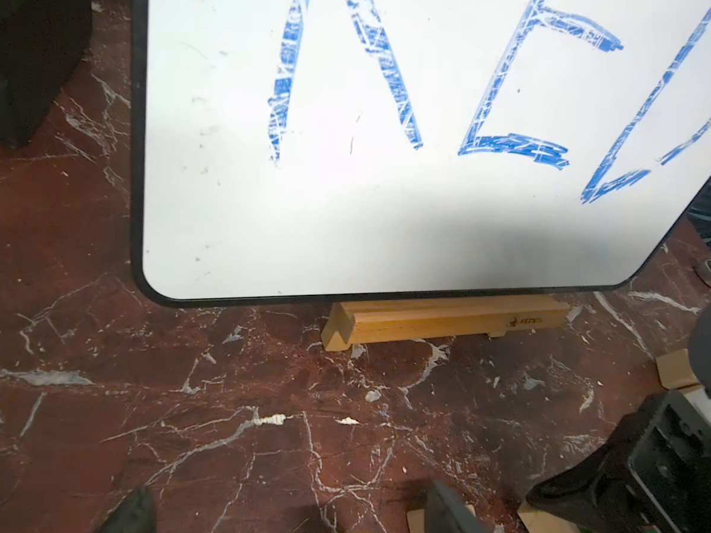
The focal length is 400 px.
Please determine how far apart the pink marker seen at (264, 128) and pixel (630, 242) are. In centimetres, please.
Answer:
not in the image
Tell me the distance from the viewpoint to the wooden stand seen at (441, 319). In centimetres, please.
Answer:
27.0 cm
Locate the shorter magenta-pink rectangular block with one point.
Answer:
not visible
